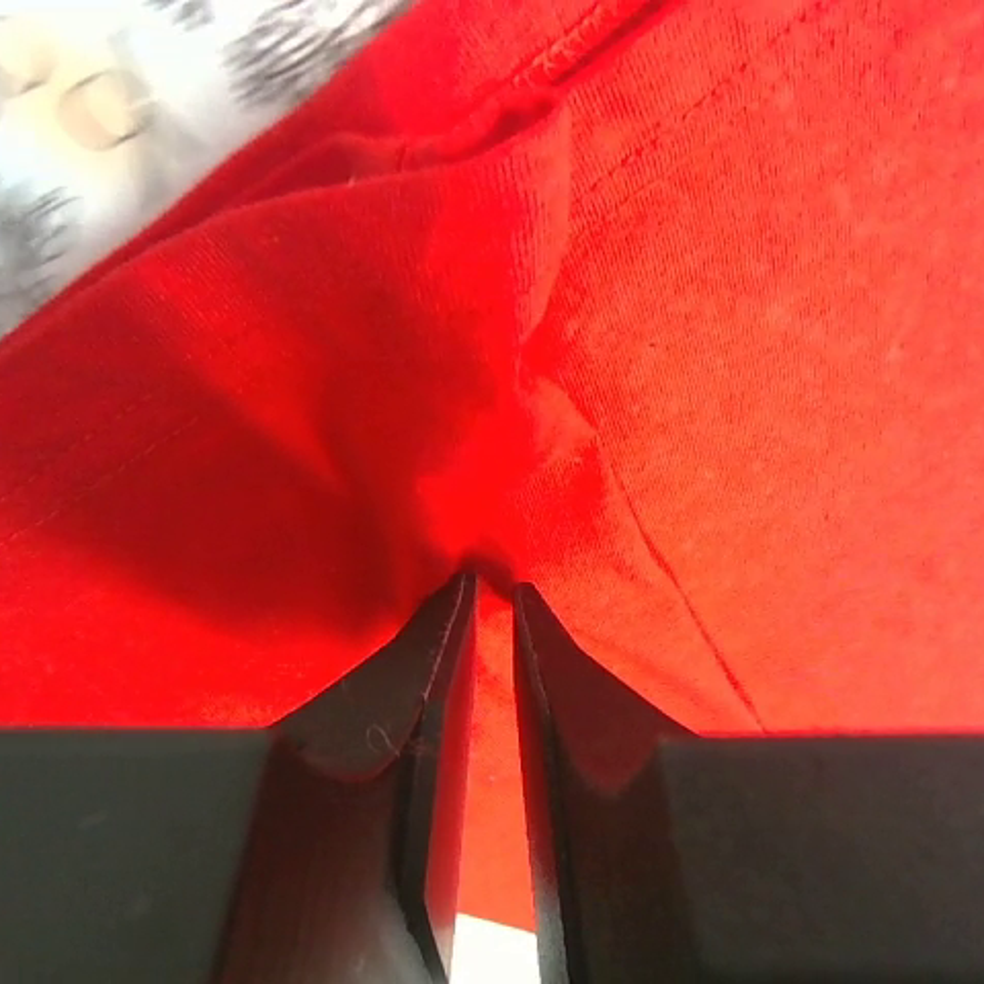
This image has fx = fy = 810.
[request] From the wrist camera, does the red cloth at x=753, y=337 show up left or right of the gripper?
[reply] Right
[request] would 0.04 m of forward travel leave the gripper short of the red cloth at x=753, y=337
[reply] Nope
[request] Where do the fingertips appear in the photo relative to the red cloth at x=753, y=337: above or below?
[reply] Below
